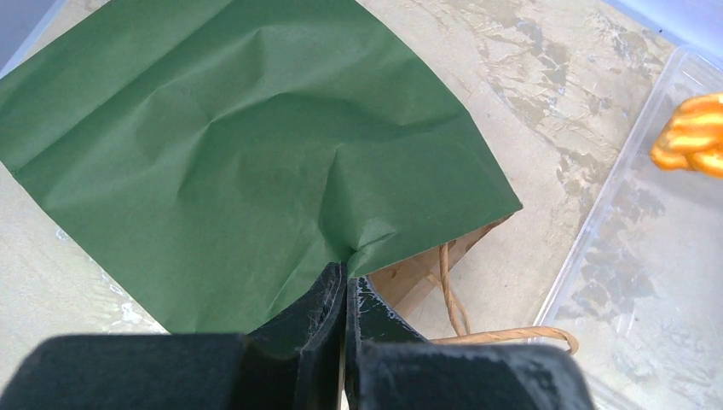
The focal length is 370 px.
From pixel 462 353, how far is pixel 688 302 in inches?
18.53

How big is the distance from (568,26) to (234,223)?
15.58 inches

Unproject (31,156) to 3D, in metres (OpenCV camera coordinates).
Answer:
(-0.230, -0.036, 0.250)

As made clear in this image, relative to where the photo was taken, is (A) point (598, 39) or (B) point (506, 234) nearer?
(B) point (506, 234)

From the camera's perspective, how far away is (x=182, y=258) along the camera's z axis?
25.3 cm

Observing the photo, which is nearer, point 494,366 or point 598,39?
point 494,366

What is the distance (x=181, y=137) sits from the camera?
0.259 meters

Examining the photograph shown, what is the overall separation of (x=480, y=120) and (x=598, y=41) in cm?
17.0

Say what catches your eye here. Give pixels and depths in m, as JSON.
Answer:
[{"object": "creased paper", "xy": [239, 154], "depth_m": 0.258}]

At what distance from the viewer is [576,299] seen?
35.4 cm

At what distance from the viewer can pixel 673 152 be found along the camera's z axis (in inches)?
12.52

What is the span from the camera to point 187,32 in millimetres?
275

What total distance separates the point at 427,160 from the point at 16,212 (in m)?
0.333

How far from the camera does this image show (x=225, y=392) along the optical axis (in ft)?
0.105

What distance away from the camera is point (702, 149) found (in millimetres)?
303

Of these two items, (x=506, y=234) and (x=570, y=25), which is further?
(x=570, y=25)

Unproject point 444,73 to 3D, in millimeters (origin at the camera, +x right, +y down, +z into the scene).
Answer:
(78, -134, 364)

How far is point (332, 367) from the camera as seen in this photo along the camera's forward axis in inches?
3.55
